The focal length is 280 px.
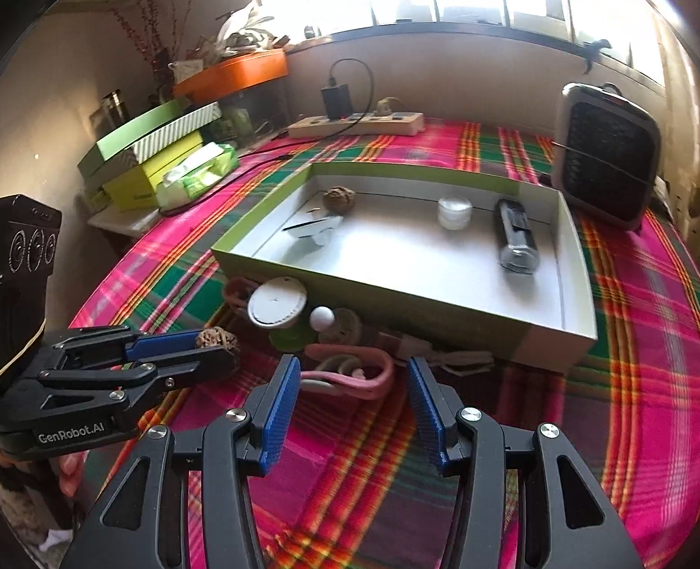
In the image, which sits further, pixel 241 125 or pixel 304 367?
pixel 241 125

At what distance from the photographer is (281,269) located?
0.508 feet

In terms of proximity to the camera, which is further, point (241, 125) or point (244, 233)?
point (241, 125)

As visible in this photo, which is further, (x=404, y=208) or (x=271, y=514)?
(x=404, y=208)

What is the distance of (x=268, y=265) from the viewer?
159 mm

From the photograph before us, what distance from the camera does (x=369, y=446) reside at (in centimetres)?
11.3

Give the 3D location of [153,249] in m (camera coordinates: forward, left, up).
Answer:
(0.290, 0.253, 0.047)

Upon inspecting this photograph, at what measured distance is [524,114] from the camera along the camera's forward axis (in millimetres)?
379

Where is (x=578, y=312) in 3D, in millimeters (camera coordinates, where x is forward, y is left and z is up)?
(113, -125, -14)

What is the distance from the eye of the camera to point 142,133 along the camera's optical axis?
0.36 meters

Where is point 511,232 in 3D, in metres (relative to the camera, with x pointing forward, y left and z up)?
(0.165, -0.111, 0.037)

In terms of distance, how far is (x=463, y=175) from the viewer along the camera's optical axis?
0.21 meters

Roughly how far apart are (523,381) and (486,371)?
22mm

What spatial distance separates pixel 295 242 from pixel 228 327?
0.295 feet

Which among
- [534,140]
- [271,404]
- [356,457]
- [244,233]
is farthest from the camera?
[534,140]

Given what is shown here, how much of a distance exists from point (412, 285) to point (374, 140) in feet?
1.02

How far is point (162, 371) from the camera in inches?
4.08

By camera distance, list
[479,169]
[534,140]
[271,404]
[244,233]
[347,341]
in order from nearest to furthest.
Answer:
[271,404], [347,341], [244,233], [479,169], [534,140]

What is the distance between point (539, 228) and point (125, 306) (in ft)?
1.34

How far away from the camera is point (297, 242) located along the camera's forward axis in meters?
0.23

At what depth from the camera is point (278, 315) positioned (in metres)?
0.14

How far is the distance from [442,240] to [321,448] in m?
0.16

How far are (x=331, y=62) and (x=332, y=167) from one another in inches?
17.62
